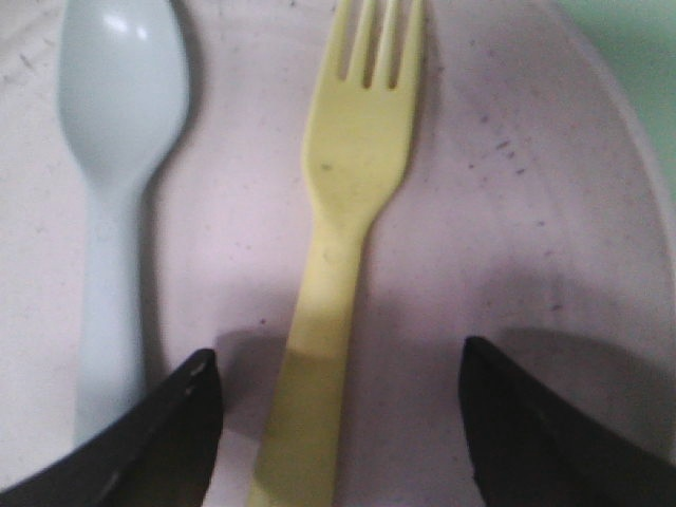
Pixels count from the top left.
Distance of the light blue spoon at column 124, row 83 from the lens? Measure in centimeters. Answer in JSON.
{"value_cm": 13.1}
